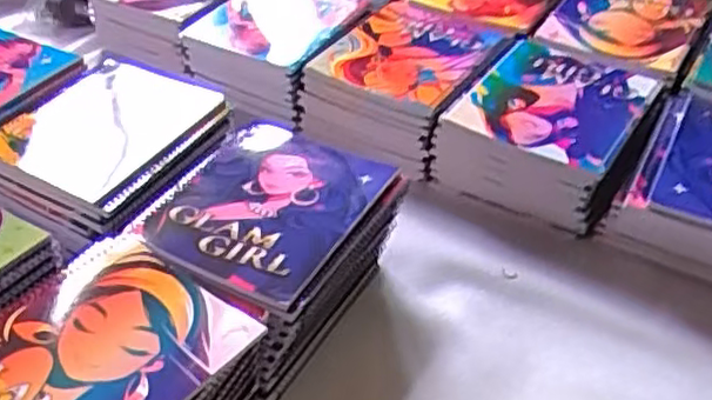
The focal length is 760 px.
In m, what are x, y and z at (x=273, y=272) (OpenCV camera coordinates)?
(-0.062, 0.053, 0.555)

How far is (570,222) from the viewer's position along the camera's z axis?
756 mm

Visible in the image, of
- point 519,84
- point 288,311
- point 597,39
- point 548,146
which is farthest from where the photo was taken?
point 597,39

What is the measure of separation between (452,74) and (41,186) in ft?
1.443

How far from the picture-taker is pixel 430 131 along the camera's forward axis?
2.578 ft

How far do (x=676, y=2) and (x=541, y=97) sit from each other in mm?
287

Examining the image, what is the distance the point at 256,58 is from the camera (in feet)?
2.751

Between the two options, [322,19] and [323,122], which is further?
[322,19]

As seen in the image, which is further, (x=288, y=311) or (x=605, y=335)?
(x=605, y=335)

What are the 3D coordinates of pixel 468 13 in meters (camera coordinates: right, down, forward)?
(0.125, -0.217, 0.950)

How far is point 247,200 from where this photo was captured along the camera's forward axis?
61.2 centimetres

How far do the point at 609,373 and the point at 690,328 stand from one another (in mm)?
98

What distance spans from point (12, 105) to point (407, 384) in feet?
1.435

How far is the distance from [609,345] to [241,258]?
1.040ft

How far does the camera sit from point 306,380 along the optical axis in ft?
1.957

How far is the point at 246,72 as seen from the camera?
0.849 metres

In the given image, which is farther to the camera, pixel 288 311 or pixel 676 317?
pixel 676 317

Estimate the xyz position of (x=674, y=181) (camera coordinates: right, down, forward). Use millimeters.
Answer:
(263, -14, 712)

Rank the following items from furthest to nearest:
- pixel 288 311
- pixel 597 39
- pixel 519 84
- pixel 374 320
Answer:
1. pixel 597 39
2. pixel 519 84
3. pixel 374 320
4. pixel 288 311

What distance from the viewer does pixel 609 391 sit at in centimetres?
62.6

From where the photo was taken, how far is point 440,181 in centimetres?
80.7

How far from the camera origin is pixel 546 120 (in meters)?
0.772

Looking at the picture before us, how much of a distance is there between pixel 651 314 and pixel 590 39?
13.85 inches
